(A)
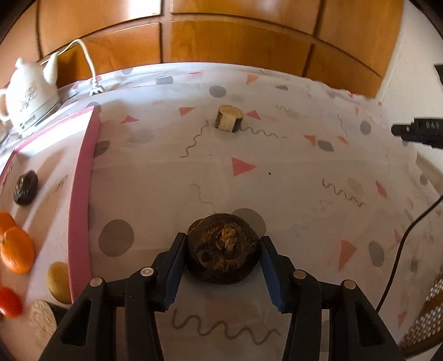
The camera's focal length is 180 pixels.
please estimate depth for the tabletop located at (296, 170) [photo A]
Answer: 18.9 centimeters
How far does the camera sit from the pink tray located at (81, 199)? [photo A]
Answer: 11.1 centimeters
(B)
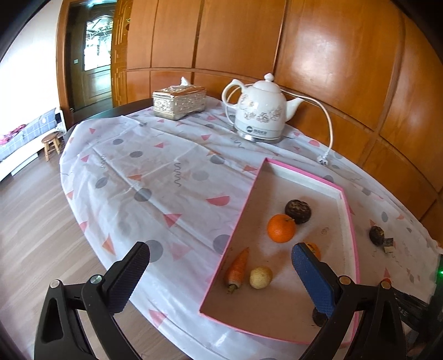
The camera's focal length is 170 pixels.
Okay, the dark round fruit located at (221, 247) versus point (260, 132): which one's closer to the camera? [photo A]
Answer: The dark round fruit located at (221, 247)
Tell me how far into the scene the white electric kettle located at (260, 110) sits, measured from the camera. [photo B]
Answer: 40.4 centimeters
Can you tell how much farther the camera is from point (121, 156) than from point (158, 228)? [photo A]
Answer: 4.5 centimeters
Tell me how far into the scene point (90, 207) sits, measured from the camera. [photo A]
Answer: 12.5 centimeters
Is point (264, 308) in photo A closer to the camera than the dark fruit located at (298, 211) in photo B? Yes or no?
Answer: Yes
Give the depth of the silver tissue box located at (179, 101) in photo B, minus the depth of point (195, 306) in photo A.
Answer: 40.0 centimeters
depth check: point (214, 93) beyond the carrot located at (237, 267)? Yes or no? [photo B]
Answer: Yes
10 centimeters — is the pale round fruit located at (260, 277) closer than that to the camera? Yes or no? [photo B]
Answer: No
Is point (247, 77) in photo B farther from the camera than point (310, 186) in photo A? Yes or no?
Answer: Yes
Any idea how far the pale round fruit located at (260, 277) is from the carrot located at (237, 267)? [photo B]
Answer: 2.8 centimeters
